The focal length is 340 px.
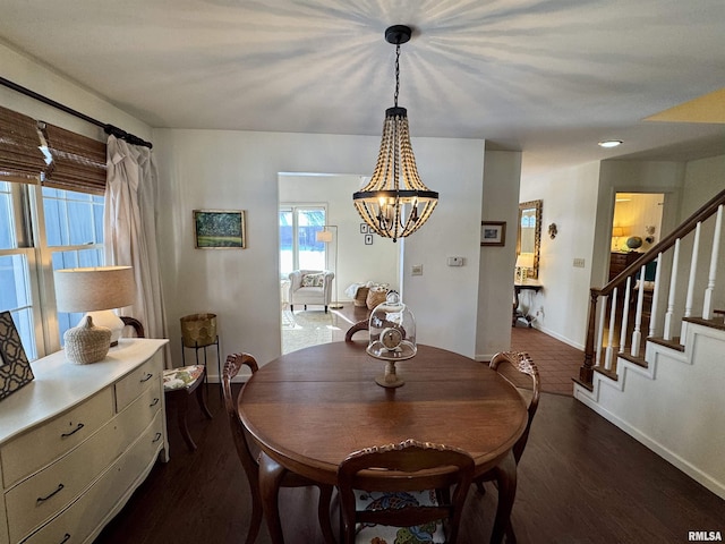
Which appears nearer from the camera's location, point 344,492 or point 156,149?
point 344,492

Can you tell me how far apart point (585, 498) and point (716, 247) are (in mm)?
1722

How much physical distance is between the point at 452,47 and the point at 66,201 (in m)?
2.52

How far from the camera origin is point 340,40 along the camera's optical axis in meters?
1.64

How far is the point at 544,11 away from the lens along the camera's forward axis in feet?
4.59

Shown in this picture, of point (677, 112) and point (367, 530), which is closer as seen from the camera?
point (367, 530)

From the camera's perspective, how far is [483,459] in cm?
112

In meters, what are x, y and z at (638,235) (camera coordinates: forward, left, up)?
(6.36, -5.17, 0.69)

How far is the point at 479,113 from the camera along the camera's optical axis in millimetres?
2619

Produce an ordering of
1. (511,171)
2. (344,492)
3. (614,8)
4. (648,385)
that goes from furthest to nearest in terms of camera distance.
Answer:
1. (511,171)
2. (648,385)
3. (614,8)
4. (344,492)

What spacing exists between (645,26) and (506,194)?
2388 mm

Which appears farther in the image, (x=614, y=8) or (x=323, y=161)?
(x=323, y=161)

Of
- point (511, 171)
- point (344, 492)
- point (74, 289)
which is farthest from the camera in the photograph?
point (511, 171)

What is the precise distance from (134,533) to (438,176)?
3.39 meters

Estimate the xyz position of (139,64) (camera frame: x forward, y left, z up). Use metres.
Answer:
(1.89, 1.24, 1.15)

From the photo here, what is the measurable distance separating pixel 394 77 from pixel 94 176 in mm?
2092

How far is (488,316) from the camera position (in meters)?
3.95

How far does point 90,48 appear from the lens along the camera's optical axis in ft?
5.64

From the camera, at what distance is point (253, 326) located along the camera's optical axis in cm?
336

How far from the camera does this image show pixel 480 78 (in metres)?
2.01

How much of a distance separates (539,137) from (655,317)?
1.83m

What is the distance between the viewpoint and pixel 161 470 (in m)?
2.13

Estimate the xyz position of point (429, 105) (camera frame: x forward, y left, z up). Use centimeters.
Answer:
(247, -49, 121)
